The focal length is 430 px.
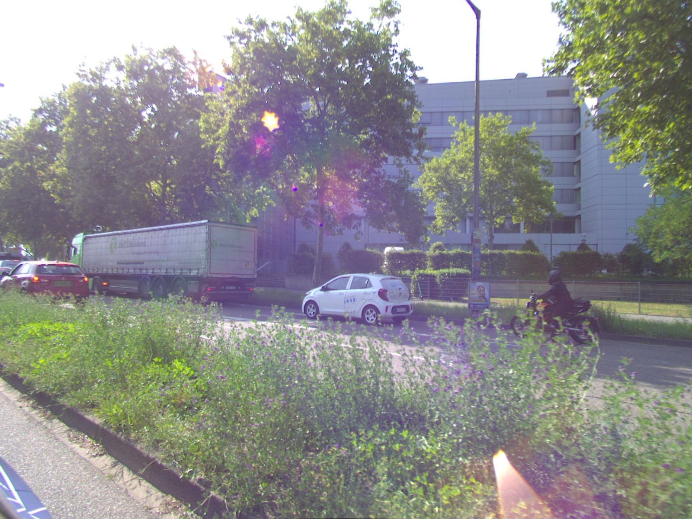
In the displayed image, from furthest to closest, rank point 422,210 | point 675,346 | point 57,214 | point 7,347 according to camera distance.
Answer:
point 57,214 > point 422,210 > point 675,346 > point 7,347

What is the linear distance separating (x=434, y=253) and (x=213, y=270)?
1734cm

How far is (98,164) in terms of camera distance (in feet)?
83.2

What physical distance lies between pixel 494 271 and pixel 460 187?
1043 cm

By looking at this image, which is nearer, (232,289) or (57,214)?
(232,289)

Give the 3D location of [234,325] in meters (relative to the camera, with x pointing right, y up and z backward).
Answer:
(-2.92, -1.69, -11.34)

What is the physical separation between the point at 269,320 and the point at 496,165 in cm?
2684

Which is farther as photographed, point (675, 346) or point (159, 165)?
point (159, 165)

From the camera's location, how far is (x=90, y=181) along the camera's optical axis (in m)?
25.1

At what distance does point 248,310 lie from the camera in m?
17.0

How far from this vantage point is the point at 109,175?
2739 centimetres

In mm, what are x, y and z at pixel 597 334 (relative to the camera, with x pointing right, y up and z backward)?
(5550, -1595, -9532)

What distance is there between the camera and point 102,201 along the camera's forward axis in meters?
30.8

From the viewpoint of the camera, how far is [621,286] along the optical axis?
2809 centimetres

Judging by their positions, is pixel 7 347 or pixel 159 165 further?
pixel 159 165

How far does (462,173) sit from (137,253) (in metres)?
25.4

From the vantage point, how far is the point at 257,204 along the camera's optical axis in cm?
3031

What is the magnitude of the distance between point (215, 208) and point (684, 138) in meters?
23.1

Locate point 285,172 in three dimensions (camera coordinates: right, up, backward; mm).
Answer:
(-3039, 4247, -21680)

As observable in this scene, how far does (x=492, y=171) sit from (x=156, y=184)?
2451 cm

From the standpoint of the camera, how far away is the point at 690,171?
12.7 meters

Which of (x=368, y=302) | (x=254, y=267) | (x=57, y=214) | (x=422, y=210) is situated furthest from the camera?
(x=57, y=214)

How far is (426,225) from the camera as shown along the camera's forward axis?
779 inches
